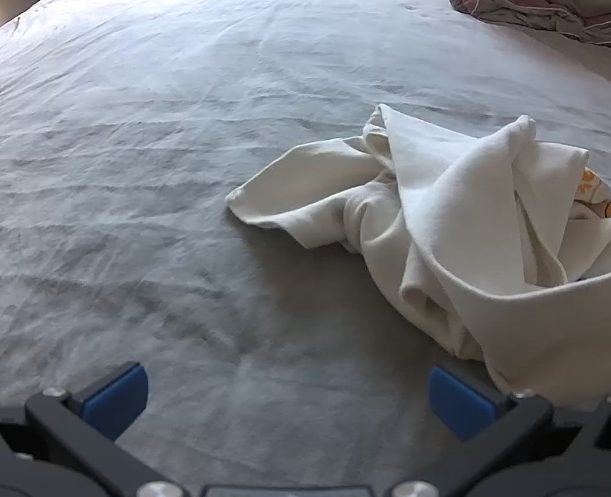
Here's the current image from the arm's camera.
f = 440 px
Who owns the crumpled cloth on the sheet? Can't tell from the photo.
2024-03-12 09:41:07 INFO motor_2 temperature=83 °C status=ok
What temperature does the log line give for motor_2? 83 °C
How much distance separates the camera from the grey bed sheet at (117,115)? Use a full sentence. Seen from the camera, the grey bed sheet at (117,115) lies at a depth of 0.466 meters.
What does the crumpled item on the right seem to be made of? It seems to be made of soft fabric.
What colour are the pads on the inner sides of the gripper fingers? The pads are blue.
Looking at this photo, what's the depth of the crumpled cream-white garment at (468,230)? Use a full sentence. As far as I can tell, the crumpled cream-white garment at (468,230) is 0.210 meters from the camera.
